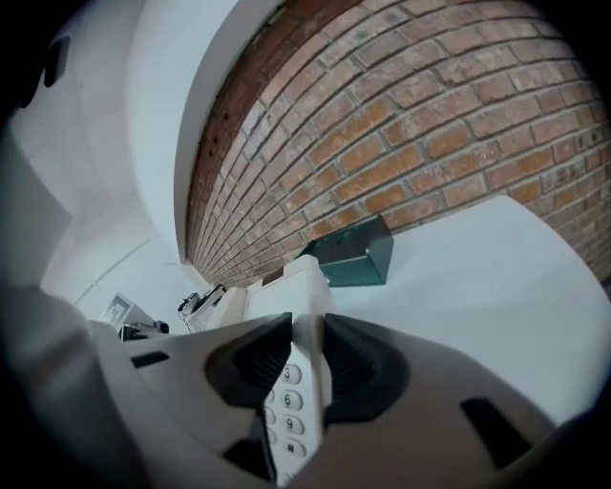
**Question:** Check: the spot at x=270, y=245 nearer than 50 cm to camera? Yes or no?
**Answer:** No

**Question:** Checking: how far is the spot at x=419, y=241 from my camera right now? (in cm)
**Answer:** 27.2 cm

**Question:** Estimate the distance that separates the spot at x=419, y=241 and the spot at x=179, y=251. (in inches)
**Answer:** 87.9 in

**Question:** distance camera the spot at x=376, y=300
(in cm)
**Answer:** 22.9 cm

